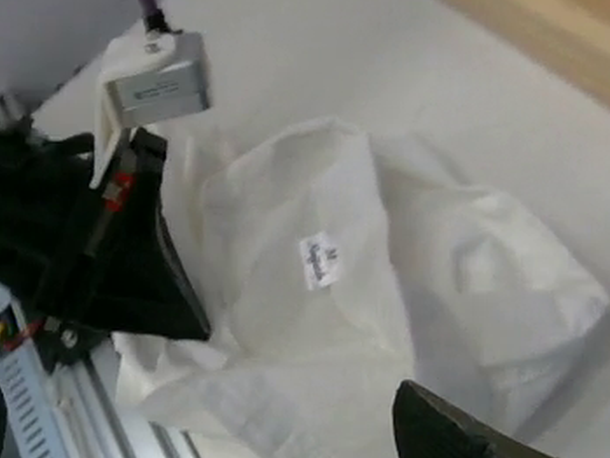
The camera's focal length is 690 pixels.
The camera is separated from the shirt near (406, 296) by 37 cm.
Between point (509, 179) and point (165, 404), the one more in the foreground is point (165, 404).
The estimated depth of point (511, 340) from the camera is 38 cm.
The depth of point (563, 34) is 46 cm.
The depth at point (6, 7) is 73 cm.
By my estimate, point (497, 70) is 52 cm from the camera.
